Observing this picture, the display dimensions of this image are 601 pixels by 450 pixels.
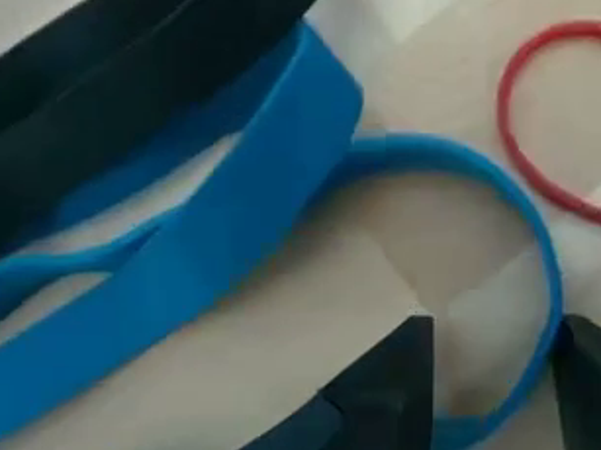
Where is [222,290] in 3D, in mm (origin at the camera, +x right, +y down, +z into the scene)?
(-14, 12, 122)

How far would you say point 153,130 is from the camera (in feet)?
0.430

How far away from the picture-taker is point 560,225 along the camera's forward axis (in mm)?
107

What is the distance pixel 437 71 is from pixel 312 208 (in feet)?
0.119

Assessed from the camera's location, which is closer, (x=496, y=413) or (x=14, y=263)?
(x=496, y=413)

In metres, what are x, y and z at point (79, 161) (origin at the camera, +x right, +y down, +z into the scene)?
(-0.043, -0.012, 0.136)

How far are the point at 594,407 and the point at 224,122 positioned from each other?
89mm

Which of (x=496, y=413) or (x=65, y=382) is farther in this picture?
(x=65, y=382)

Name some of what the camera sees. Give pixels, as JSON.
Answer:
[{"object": "black band", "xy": [67, 61]}, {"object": "blue rubber band", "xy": [184, 282]}]

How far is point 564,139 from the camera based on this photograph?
0.110 meters

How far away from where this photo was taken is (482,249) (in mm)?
111

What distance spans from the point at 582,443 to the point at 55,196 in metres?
0.111

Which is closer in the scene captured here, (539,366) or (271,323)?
(539,366)

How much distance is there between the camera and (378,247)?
4.68 inches

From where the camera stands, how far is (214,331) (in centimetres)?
12.8

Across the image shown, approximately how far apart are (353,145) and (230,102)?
0.027 meters

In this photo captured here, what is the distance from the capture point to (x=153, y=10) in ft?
0.446

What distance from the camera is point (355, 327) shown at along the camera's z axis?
4.63 inches
